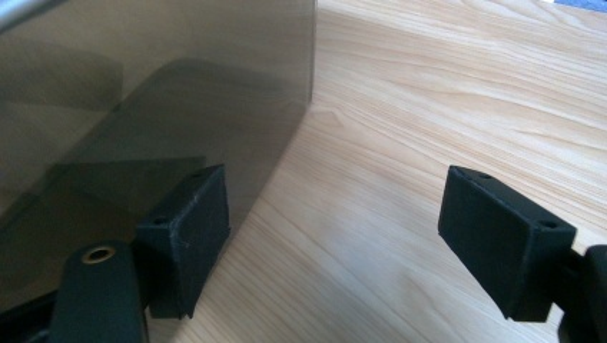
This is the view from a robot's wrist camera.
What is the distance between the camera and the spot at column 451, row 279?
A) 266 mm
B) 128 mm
B) 128 mm
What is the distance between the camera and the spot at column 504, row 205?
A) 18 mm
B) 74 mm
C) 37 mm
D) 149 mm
B) 74 mm
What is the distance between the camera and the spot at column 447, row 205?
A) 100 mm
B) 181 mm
A) 100 mm
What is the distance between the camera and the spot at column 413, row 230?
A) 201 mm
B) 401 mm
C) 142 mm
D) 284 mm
C) 142 mm
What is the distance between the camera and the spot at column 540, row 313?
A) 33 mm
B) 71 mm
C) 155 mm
B) 71 mm
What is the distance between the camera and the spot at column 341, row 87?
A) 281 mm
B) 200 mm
B) 200 mm
